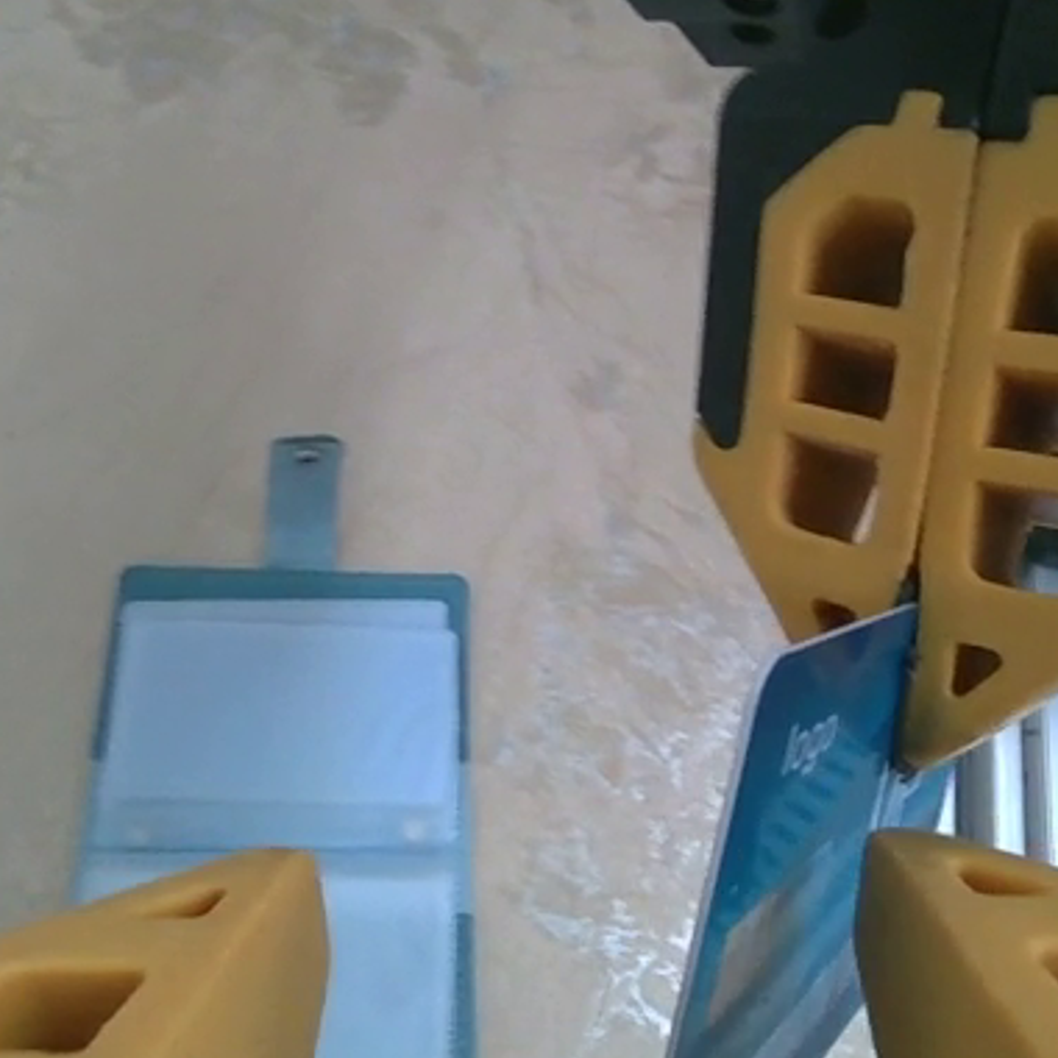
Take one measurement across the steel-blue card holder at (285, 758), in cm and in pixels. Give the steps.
Physical span ≈ 10.2 cm
Edges: (88, 804), (467, 797)
Apparent span = √((467 - 88)² + (804 - 797)²) = 379 px
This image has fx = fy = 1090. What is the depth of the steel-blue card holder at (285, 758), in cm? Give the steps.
Depth = focal length × physical span / apparent span = 1090 × 10.2 / 379 = 29.3 cm
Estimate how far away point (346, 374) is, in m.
0.379
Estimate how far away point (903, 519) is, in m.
0.107
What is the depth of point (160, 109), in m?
0.422
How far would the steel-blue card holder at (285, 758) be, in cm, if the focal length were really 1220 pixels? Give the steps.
Depth = focal length × physical span / apparent span = 1220 × 10.2 / 379 = 32.8 cm
